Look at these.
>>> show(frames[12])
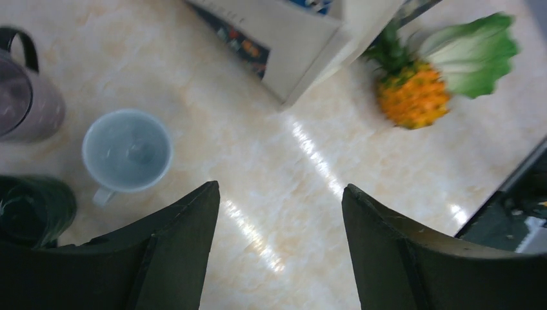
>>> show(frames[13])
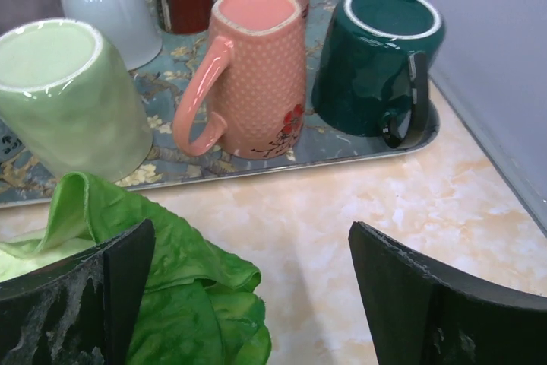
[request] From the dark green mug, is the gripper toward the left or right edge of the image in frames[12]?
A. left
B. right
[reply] B
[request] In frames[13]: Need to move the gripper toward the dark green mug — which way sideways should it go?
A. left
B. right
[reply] B
